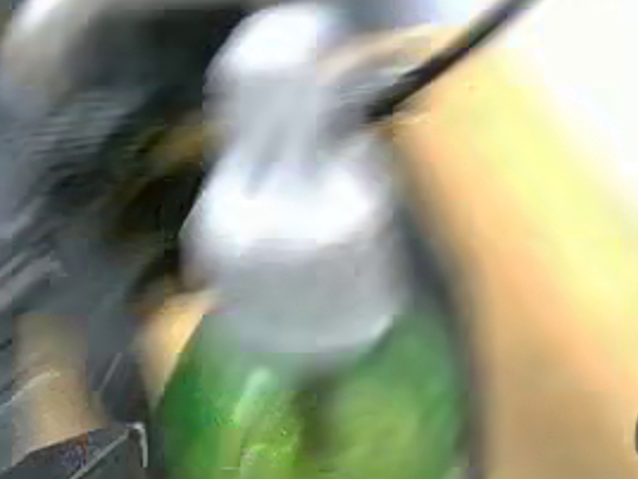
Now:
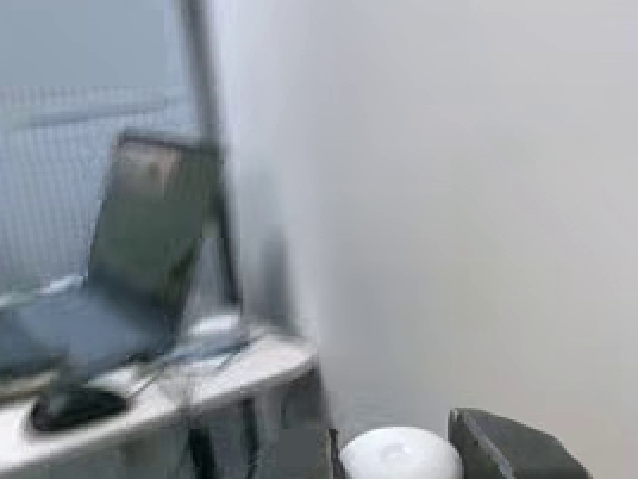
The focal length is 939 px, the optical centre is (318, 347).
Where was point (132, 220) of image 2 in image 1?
out of view
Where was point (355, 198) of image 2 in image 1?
out of view
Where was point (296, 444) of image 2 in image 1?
on the gripper
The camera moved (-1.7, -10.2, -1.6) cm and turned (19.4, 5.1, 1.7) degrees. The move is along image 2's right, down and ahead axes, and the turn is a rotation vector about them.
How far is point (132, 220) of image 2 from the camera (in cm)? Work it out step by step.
Same point in image 1: out of view, so can't triangulate
Estimated depth ≈ 101.1 cm
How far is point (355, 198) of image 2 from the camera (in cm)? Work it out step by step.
Same point in image 1: out of view, so can't triangulate
Estimated depth ≈ 83.4 cm
